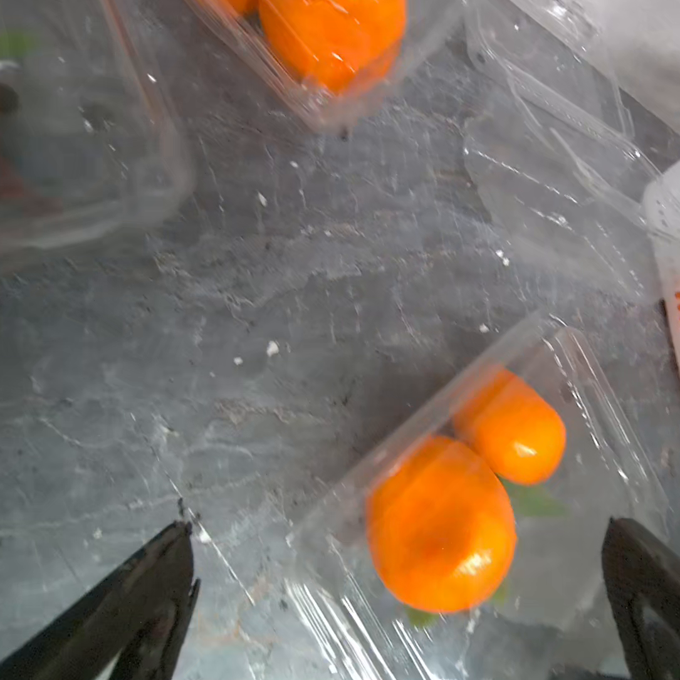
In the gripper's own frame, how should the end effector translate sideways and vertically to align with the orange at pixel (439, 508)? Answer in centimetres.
Right 1.5 centimetres, then down 5.5 centimetres
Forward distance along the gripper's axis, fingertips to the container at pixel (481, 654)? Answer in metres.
0.068 metres
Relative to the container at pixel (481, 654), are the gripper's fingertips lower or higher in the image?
Higher
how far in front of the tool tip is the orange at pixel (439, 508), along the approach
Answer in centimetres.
5.8 centimetres
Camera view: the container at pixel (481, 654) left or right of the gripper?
Right
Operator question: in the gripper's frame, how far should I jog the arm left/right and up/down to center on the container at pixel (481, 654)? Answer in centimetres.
Right 4.4 centimetres, then down 17.8 centimetres
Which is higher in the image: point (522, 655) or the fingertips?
The fingertips
